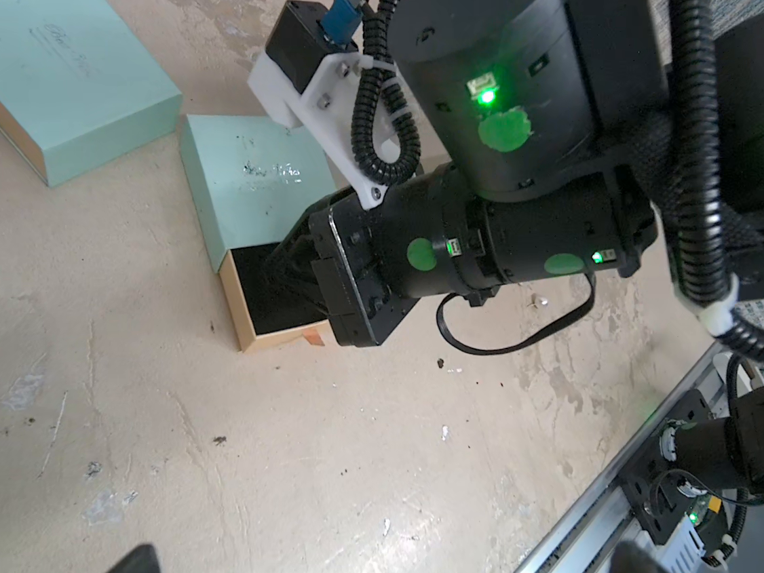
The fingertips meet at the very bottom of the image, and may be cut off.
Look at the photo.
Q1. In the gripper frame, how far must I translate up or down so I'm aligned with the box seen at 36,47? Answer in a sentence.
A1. In the end effector frame, the vertical misalignment between the approach axis and the box seen at 36,47 is 0.092 m up.

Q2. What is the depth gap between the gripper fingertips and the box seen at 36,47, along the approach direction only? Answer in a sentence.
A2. The gripper's remaining advance to be level with the box seen at 36,47 is 0.209 m.

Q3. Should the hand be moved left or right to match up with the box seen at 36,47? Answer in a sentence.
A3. Aligning the TCP with the box seen at 36,47 requires a shift to the left.

